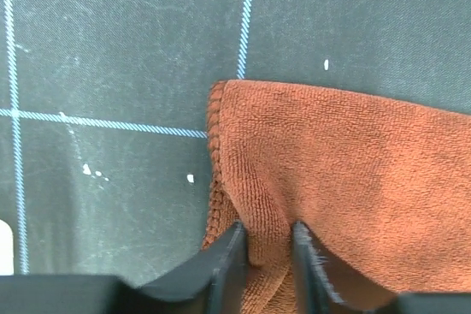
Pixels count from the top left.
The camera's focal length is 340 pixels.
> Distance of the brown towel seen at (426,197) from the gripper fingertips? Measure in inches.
~2.7 inches
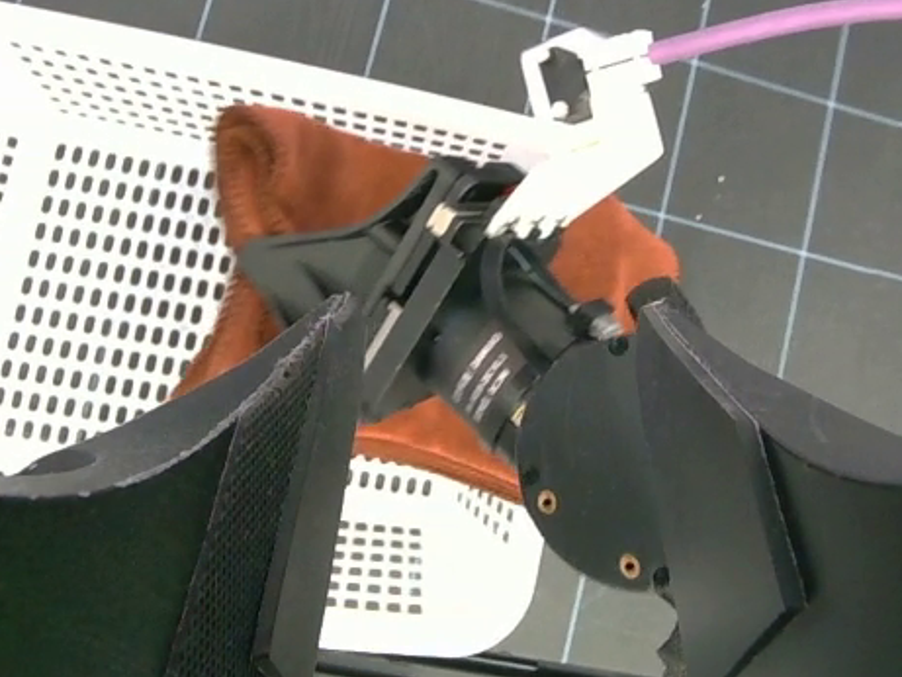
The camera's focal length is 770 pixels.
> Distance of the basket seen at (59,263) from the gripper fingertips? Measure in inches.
~15.4 inches
